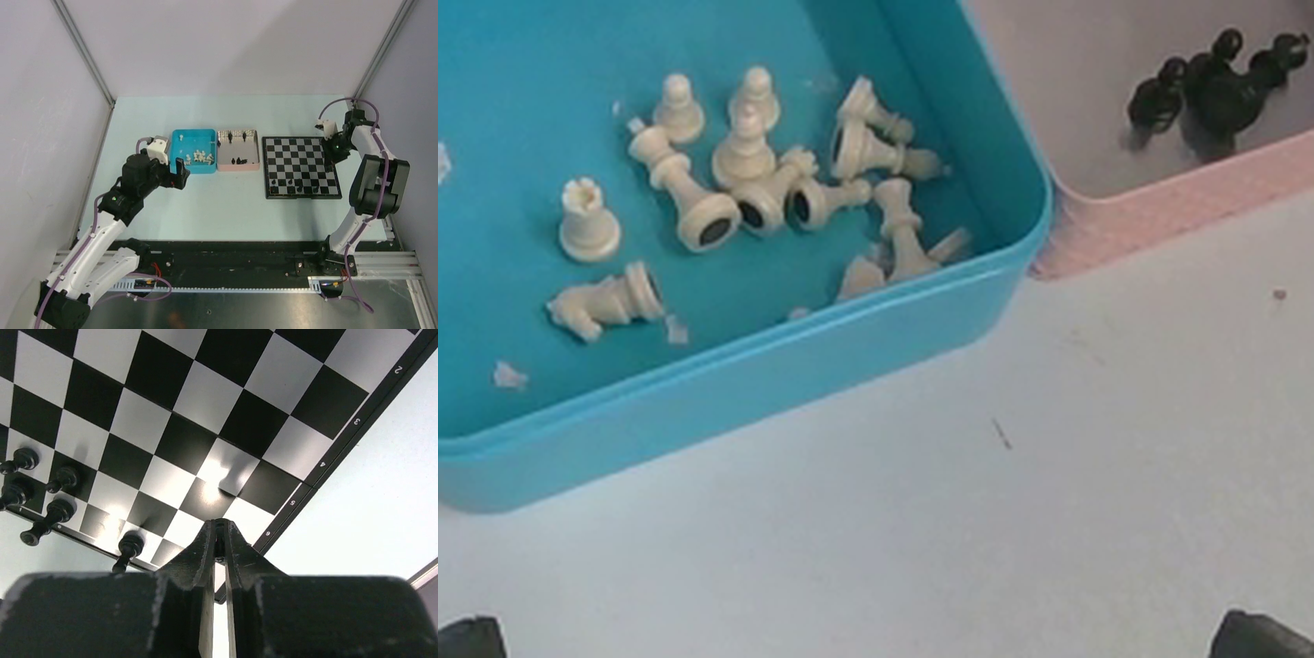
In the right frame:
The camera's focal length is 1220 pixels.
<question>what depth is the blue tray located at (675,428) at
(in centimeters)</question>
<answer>33.2cm</answer>
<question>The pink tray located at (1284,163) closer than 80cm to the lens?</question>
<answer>Yes</answer>
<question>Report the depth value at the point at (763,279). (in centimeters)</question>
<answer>36.7cm</answer>
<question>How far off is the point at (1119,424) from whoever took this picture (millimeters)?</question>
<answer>368mm</answer>
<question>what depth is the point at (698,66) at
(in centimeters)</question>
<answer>39.5cm</answer>
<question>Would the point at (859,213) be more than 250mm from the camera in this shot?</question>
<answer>Yes</answer>
